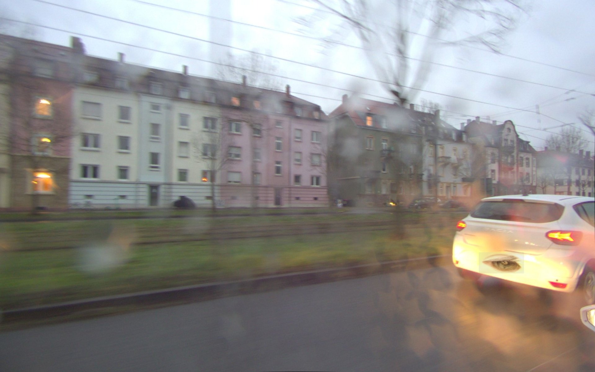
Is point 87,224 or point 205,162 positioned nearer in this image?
point 87,224

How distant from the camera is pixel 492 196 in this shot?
180 inches

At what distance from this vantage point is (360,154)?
48113mm

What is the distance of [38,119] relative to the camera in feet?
96.1

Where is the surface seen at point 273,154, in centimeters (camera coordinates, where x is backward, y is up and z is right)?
(-4061, 434, -356)

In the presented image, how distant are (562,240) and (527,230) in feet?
1.25

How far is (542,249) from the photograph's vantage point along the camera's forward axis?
12.3 feet

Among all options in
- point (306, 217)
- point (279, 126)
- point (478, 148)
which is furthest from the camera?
point (478, 148)

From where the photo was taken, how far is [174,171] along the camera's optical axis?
115ft

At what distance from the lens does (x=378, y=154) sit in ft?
163

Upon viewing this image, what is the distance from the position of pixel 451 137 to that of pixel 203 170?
46.9m

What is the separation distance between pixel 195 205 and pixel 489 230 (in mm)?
35047

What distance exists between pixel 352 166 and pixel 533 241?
45530mm

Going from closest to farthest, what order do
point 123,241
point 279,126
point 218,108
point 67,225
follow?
point 218,108
point 123,241
point 67,225
point 279,126

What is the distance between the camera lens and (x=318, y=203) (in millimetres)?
44159

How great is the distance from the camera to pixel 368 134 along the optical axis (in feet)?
161

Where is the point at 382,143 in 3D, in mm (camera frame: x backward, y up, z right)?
(-50898, 7196, 13852)

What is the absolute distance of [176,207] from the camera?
3425 cm

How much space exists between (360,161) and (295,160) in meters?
11.5

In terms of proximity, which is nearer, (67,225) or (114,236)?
(114,236)

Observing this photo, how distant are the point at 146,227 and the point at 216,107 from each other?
9.38 metres

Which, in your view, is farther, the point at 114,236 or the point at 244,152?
the point at 244,152

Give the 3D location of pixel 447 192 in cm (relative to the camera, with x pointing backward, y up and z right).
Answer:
(-5838, -88, 2836)
